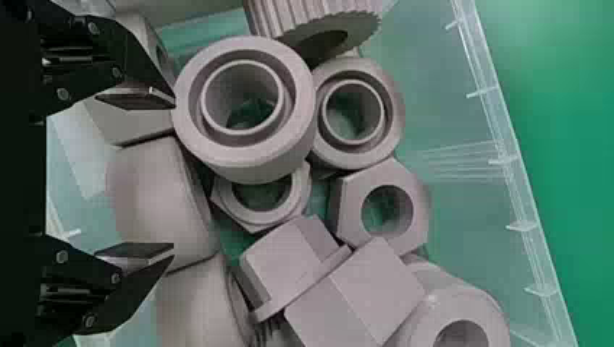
In this image, is pixel (407, 99) over 380 millimeters away from the camera? True or false?
Answer: false
Which one is more distant from the lens: pixel (475, 116) or pixel (361, 198)?
Answer: pixel (361, 198)
Based on this photo, what's the distance between pixel (330, 300) and pixel (475, 116), in millimeters?
Answer: 156
Which is closest to the camera between pixel (77, 243) and pixel (90, 145)?
Answer: pixel (77, 243)
Pixel (591, 23) — depth, in millimeters?
Answer: 410
How far back from the lens is pixel (330, 300), in millimeters?
Answer: 194
Checking: how far is pixel (591, 23) from pixel (77, 243), in millimeters?
Answer: 603
